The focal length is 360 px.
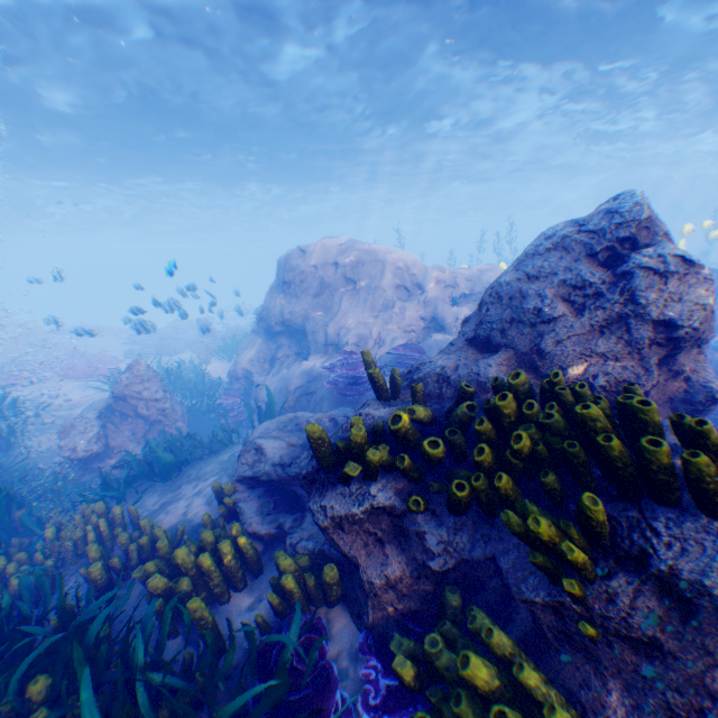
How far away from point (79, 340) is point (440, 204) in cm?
3915

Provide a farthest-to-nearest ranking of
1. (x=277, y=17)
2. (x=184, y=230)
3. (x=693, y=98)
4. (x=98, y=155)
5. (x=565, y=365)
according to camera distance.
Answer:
(x=184, y=230) > (x=98, y=155) > (x=693, y=98) > (x=277, y=17) > (x=565, y=365)

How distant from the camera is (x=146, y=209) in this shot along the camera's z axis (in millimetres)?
37969

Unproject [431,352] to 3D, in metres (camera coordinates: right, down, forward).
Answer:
(1.90, -0.16, 9.42)

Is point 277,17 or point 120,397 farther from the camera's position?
point 277,17

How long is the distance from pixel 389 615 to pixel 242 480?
2.90 m

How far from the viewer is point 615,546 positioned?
7.54 ft

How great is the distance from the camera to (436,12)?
12102 mm

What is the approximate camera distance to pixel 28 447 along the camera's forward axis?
9617 mm

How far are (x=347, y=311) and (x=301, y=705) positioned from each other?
994 centimetres

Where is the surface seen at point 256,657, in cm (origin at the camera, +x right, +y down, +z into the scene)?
(-89, 258, 310)

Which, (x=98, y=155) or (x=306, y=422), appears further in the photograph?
(x=98, y=155)

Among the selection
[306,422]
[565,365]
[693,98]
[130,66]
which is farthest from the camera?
[693,98]

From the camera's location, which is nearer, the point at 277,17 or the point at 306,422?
the point at 306,422

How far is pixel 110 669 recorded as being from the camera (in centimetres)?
312

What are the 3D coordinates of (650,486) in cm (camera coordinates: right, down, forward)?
(178, 78, 219)

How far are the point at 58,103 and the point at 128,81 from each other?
4382mm

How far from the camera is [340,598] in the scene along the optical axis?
11.8 feet

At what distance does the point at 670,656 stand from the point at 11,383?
817 inches

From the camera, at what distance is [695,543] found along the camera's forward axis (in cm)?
207

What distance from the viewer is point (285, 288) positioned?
42.4 ft

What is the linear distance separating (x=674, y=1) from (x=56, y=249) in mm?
85278

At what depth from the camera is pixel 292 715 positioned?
2875 mm
